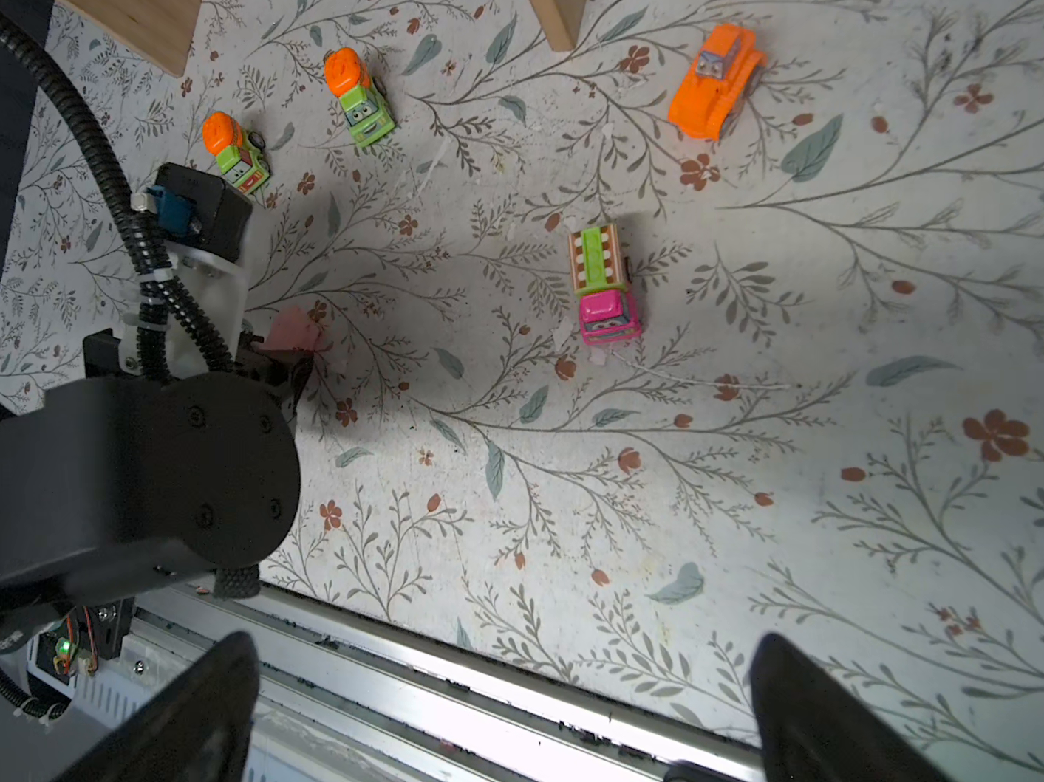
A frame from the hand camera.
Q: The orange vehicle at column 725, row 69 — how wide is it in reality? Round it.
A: Approximately 0.03 meters.
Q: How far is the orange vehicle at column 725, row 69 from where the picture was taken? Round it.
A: It's roughly 0.23 meters from the lens.
